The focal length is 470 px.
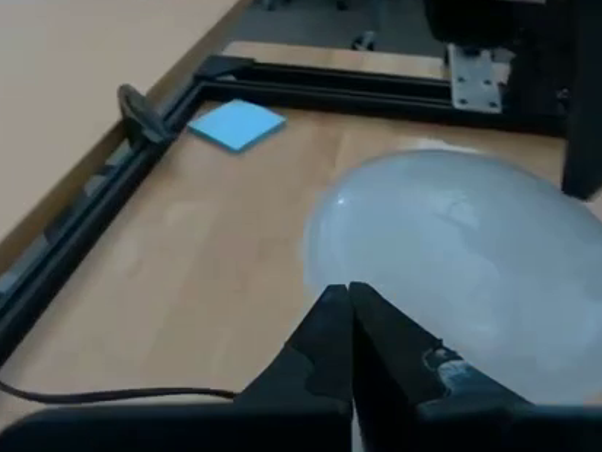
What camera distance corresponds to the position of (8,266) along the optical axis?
0.348 metres

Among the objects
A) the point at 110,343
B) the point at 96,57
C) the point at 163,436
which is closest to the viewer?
the point at 163,436

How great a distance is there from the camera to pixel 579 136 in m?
0.134

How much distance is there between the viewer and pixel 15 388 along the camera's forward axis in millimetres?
270

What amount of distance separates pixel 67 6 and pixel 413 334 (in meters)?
0.838

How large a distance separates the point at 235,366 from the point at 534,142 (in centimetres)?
36.5

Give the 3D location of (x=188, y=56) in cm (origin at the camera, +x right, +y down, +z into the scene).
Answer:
(-14.4, -21.8, 60.7)

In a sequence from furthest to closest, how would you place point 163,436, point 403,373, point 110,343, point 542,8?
point 110,343
point 542,8
point 403,373
point 163,436

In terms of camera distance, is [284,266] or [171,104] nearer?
[284,266]

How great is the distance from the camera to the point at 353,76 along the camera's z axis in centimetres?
52.7

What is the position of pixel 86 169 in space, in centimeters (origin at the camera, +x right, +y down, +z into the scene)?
(-19.5, -5.1, 43.0)

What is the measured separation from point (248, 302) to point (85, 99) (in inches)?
13.18

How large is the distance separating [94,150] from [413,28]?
2.296 m

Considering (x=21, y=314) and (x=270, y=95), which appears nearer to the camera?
(x=21, y=314)

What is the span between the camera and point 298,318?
1.012ft

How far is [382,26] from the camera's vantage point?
2.394 m

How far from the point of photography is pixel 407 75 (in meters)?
0.560

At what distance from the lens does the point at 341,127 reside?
0.481 metres

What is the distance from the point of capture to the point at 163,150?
0.440m

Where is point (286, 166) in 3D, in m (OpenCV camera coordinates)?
(-0.013, -0.054, 0.430)

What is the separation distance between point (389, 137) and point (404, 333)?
1.343ft

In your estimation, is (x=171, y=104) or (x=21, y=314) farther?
(x=171, y=104)

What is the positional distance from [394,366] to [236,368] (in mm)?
229
